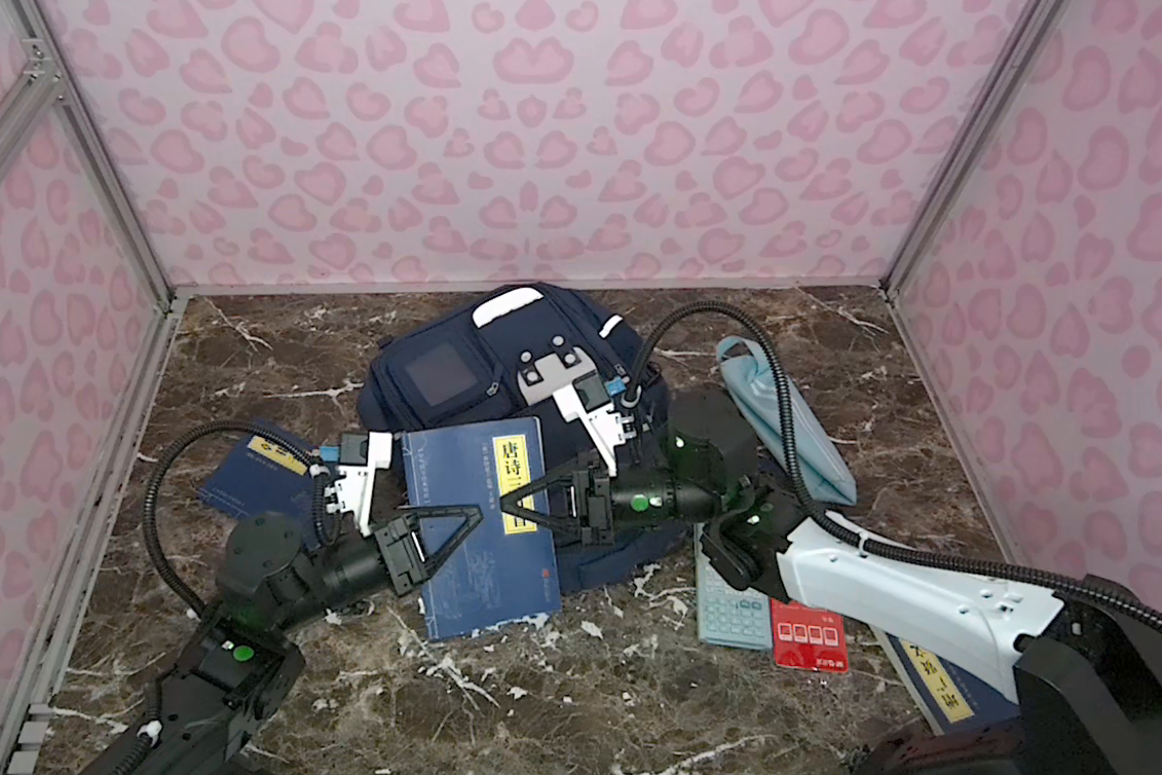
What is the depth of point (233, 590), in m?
0.569
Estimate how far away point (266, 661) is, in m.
0.603
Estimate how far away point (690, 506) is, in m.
0.671
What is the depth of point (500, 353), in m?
1.071
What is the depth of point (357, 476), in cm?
68.1
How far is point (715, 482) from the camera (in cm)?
63.9
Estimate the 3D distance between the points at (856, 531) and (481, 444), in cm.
31.8
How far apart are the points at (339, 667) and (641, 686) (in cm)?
33.5
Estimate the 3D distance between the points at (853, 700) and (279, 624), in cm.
62.7
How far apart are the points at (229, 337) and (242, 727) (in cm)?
70.5
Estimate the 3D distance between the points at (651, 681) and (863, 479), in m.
0.400
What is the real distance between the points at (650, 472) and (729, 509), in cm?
7.5
